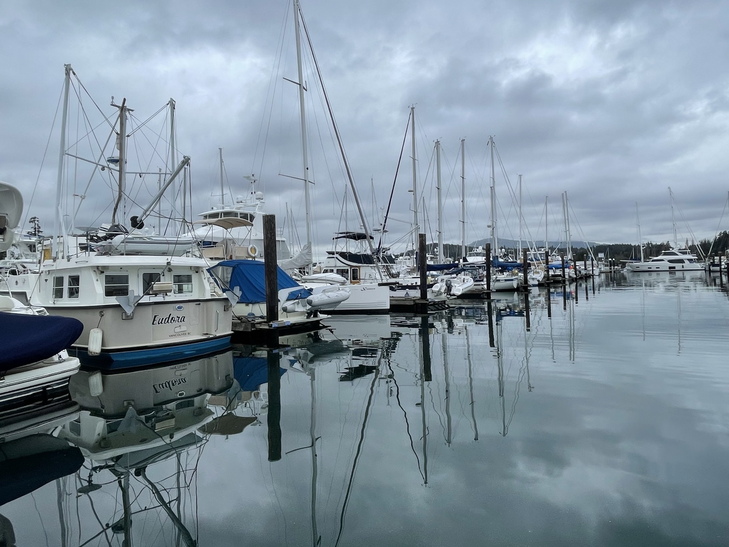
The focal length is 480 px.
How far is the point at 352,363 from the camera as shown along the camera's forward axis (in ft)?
42.3

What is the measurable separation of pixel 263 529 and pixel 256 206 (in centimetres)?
2300

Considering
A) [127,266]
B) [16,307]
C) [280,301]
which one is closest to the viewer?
[16,307]

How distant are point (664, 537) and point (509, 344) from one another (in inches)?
429

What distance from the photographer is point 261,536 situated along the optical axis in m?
4.58

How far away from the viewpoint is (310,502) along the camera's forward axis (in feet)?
17.1

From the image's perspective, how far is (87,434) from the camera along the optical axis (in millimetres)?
7440

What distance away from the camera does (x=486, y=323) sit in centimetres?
2126

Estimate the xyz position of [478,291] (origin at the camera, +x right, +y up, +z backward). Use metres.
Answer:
(8.75, -1.40, -37.05)

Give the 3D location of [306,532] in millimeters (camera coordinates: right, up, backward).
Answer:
(-538, -2423, -4622)

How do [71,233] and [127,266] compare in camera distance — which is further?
[71,233]

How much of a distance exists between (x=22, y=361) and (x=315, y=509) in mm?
5658

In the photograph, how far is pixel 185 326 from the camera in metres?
13.1

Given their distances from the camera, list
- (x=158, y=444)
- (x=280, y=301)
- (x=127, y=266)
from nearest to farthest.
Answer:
1. (x=158, y=444)
2. (x=127, y=266)
3. (x=280, y=301)

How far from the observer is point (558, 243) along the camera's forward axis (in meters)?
70.1

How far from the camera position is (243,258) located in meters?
23.4

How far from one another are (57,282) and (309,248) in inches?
408

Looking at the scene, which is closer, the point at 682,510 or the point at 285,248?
the point at 682,510

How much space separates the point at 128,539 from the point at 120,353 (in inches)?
327

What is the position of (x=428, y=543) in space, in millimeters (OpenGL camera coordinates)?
(569, -2372, -4312)

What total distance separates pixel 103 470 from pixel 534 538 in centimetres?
505

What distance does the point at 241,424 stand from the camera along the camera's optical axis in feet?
25.9

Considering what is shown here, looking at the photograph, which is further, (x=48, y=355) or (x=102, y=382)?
(x=102, y=382)
